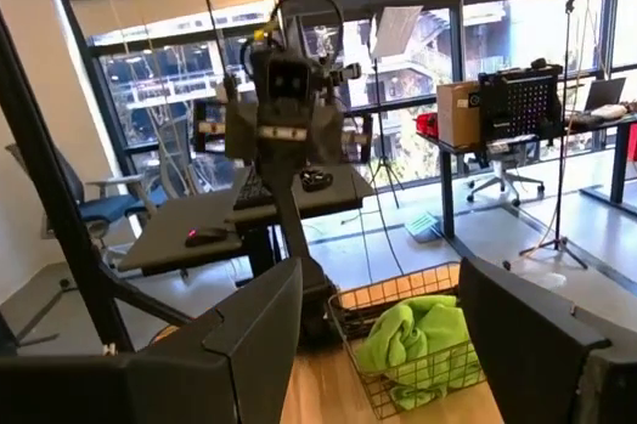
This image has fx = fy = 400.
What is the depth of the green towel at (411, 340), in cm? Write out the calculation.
Real span ≈ 15.7 cm
Opposite edges: (396, 305), (435, 398)
Span in pixels = √((435 − 396)² + (398 − 305)²) = 101 px
Distance = focal length × real span / span in pixels = 400 × 15.7 / 101 = 62.2 cm
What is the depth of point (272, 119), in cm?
41.5
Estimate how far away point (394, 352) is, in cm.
62.4
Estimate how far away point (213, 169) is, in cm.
351.1
